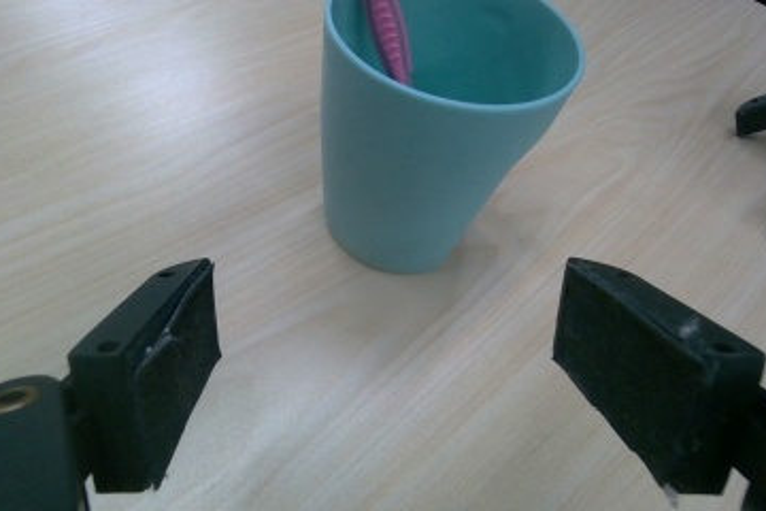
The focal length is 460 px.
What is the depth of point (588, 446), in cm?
18.1
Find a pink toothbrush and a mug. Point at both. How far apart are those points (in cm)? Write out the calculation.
Pink toothbrush: at (390, 37), depth: about 17.0 cm
Mug: at (433, 150), depth: about 14.1 cm
Difference across the image: about 5.0 cm
Depth difference = 17.0 - 14.1 = 2.9 cm
Straight-line distance = sqrt(difference across the image^2 + depth difference^2) = sqrt(5.0^2 + 2.9^2) = 5.8 cm
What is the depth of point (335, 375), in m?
0.185
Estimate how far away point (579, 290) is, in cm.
8.8
